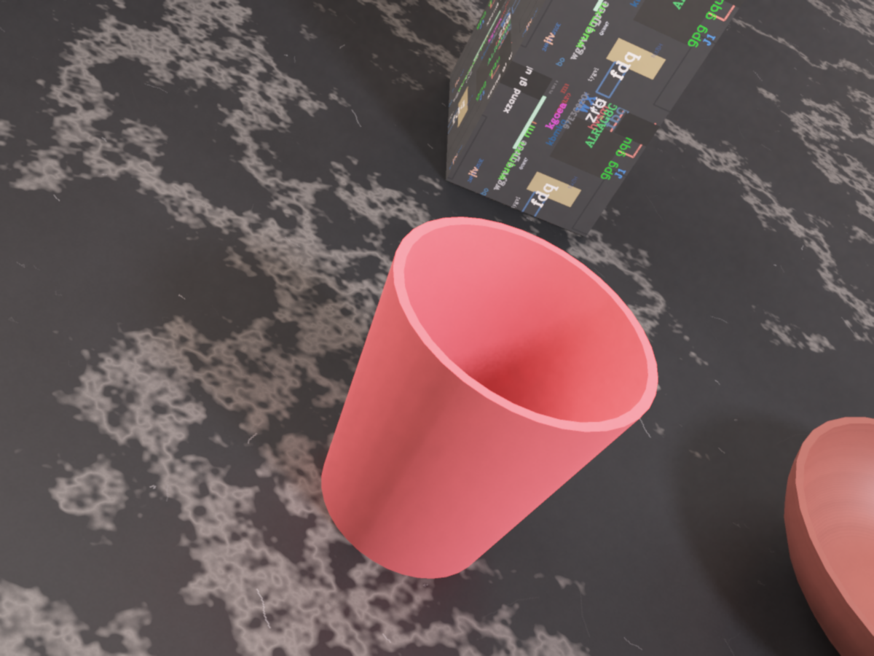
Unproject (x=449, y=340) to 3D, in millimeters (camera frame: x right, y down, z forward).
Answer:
(4, 4, 357)

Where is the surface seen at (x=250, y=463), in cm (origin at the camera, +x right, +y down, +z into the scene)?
(-5.5, 4.0, 34.4)

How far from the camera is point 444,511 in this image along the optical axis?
313mm

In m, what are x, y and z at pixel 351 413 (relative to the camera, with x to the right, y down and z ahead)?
(-0.024, 0.024, 0.325)

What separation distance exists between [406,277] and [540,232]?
0.642ft

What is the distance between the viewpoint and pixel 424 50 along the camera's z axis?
587 mm

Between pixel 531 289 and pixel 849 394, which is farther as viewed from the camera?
pixel 849 394

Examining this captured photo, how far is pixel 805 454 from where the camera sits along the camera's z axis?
406mm

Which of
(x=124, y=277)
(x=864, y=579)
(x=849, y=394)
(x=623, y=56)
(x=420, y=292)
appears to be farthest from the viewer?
(x=849, y=394)

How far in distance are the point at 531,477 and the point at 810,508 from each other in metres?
0.171

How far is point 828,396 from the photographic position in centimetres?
51.6

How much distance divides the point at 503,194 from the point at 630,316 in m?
0.185

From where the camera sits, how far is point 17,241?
0.367 meters

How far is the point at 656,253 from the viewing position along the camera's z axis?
0.541m

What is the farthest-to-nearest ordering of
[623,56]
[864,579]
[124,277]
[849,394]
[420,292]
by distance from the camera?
[849,394], [623,56], [864,579], [124,277], [420,292]

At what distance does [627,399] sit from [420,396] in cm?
6.2

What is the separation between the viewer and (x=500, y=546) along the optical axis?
0.364 meters

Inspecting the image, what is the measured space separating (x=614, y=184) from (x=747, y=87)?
0.291 metres

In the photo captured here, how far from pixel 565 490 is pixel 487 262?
0.096 meters

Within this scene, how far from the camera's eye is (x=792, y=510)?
389 millimetres

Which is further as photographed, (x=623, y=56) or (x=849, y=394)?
(x=849, y=394)

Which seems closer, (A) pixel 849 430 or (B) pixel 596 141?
(A) pixel 849 430

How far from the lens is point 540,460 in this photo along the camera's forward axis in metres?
0.295
